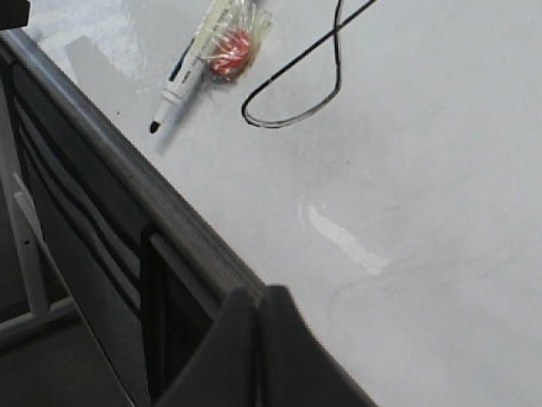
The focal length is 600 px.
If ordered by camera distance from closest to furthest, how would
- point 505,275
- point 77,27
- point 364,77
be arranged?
point 505,275 → point 364,77 → point 77,27

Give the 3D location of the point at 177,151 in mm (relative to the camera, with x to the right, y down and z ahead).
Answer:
(-55, -31, 350)

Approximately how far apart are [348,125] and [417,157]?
40 millimetres

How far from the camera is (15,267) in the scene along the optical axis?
46.61 inches

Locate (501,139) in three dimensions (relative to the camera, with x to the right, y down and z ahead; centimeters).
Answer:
(9.0, -2.5, 23.8)

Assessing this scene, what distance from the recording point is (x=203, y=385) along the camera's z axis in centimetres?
8.0

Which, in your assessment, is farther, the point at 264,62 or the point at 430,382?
the point at 264,62

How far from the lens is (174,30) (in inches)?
15.34

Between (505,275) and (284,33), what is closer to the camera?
(505,275)

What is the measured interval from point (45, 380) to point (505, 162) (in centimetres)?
118.8

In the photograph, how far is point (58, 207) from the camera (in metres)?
0.681

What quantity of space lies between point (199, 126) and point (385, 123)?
11.9 cm

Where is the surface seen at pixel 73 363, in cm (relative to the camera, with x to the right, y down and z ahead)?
(-40.1, 32.3, 124.5)

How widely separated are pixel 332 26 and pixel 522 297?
0.535 ft

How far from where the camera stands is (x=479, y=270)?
22.9cm

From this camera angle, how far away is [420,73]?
0.880ft

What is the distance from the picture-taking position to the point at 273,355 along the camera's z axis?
0.086 meters

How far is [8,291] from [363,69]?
1109 millimetres

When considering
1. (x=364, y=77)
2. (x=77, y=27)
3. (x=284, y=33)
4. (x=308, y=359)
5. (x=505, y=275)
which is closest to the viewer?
(x=308, y=359)

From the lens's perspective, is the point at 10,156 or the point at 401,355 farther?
the point at 10,156

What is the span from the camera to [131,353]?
62.8cm

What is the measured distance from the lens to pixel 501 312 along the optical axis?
0.722ft

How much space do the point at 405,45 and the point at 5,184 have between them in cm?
91.7
